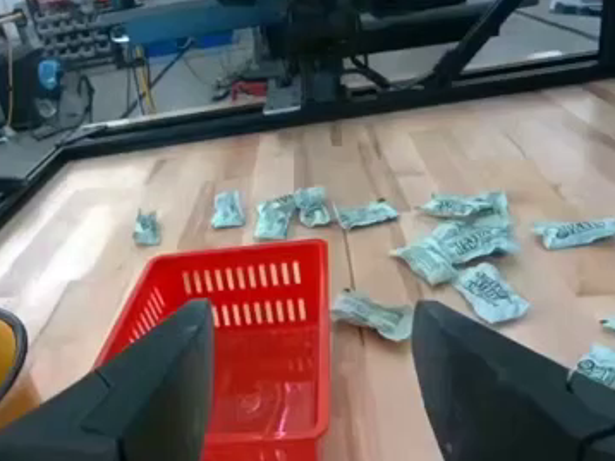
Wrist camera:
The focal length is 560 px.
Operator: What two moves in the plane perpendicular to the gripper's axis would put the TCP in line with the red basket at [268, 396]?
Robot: Left 0.9 cm, down 10.3 cm.
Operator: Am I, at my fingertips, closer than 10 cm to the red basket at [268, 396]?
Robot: No.
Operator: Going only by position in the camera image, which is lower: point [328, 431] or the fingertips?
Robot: Point [328, 431].
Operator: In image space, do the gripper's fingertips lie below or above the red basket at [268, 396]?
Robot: Above.
